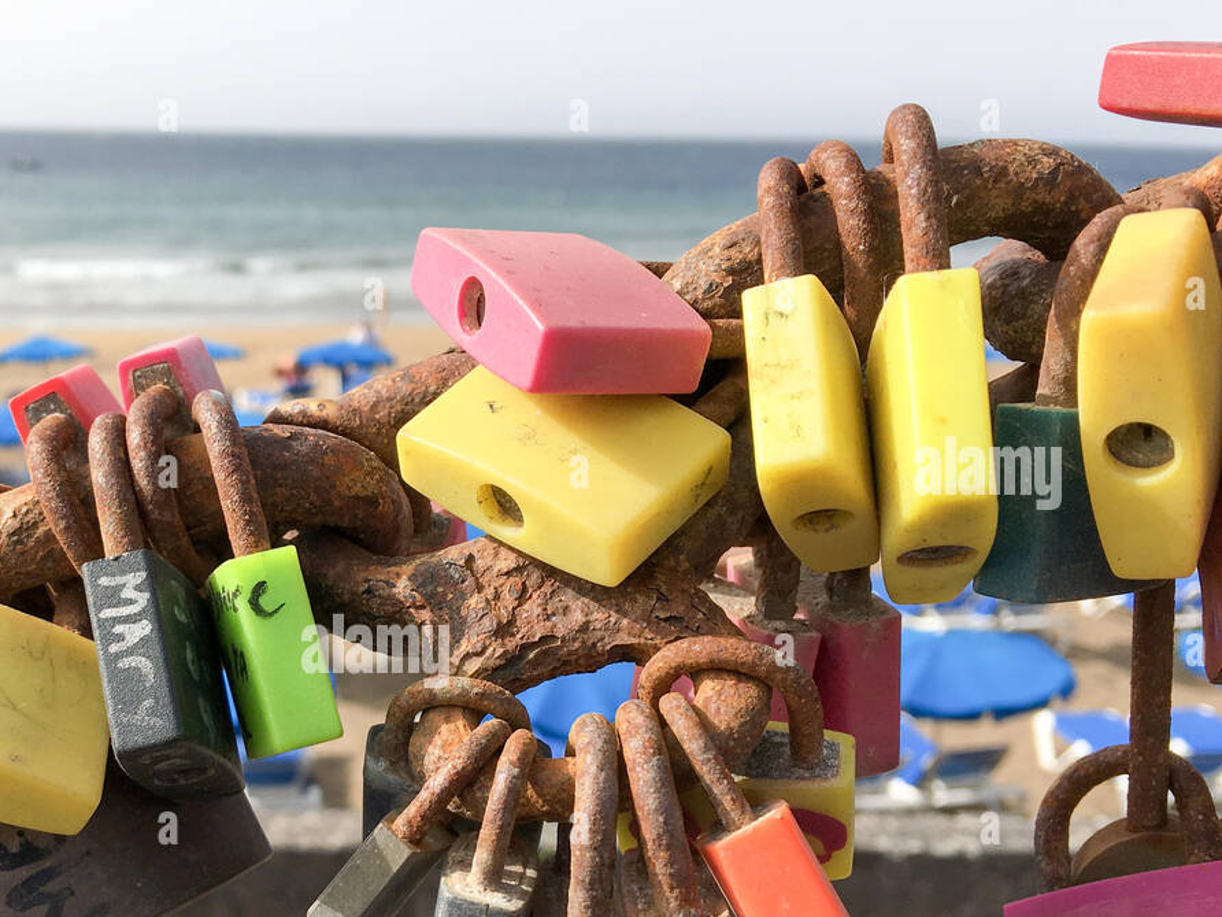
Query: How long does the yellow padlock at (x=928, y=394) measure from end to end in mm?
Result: 63
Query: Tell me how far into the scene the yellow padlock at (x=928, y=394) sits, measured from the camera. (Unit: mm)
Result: 246
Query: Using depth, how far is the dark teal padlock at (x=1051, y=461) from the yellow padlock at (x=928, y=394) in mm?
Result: 23
